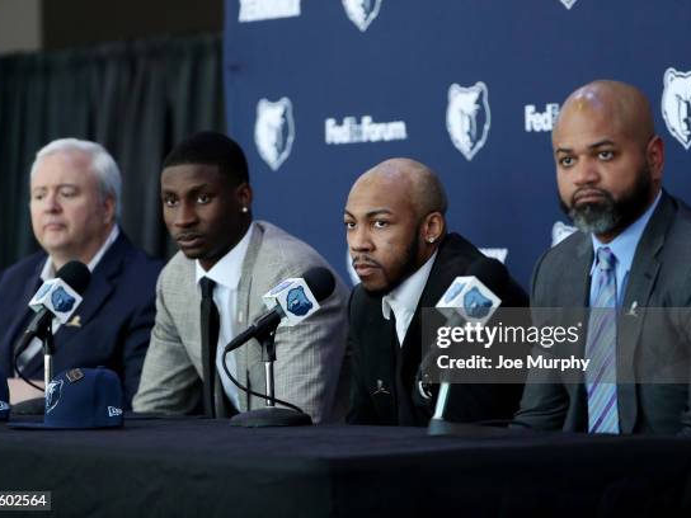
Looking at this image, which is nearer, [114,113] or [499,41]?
[499,41]

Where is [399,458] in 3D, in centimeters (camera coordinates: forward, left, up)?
(473, -8, -31)

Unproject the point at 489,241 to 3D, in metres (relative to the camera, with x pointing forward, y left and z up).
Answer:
(8.74, -0.41, 0.05)

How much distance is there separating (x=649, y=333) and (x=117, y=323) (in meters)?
3.17

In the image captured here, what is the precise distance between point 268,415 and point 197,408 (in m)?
2.71

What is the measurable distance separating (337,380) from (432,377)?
4.44ft

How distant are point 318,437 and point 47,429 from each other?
927 mm

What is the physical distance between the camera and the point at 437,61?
9.08m

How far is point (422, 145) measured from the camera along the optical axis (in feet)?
30.0

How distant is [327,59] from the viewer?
9.71 m

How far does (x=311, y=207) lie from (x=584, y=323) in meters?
2.91

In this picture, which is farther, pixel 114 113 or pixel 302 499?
pixel 114 113

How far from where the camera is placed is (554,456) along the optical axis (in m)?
5.02

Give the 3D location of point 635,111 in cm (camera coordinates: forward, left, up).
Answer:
(710, -67, 34)

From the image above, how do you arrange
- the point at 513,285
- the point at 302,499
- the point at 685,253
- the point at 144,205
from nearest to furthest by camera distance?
the point at 302,499 → the point at 685,253 → the point at 513,285 → the point at 144,205

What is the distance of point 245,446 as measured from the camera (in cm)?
523

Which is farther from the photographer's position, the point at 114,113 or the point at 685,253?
the point at 114,113

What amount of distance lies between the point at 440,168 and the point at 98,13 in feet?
21.4

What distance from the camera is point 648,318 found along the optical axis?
6714 mm

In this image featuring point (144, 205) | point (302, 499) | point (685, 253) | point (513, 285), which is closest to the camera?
point (302, 499)

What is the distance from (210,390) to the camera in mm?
8501

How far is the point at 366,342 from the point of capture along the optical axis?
8.04 meters

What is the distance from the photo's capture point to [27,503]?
570 centimetres
